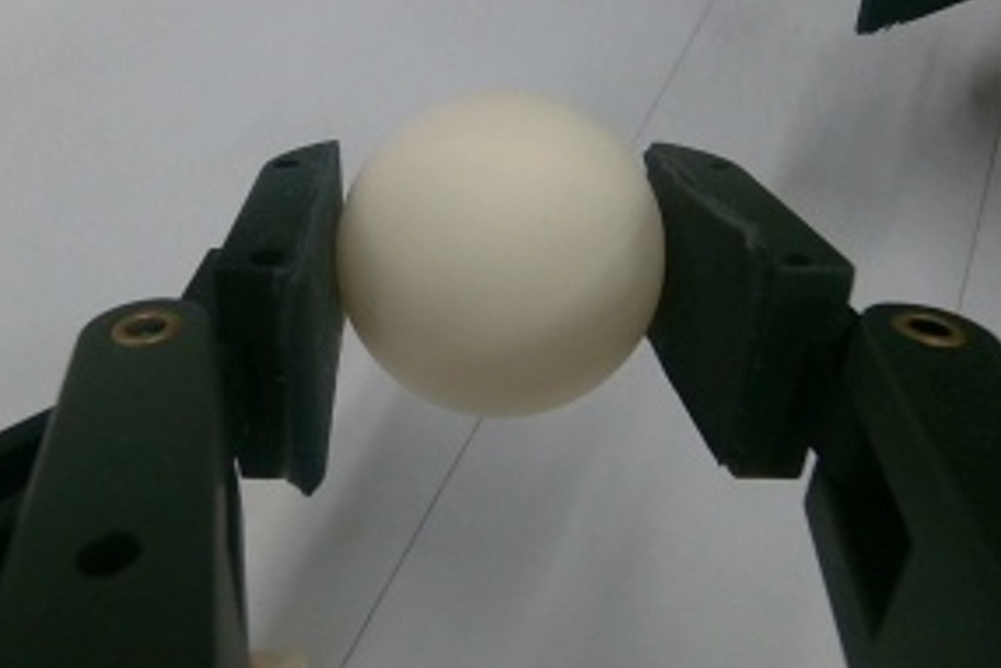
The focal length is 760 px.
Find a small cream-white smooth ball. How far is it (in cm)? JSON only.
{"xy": [502, 253], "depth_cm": 8.9}
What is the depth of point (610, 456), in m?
0.157
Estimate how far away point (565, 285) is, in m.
0.090
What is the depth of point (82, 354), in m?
0.071
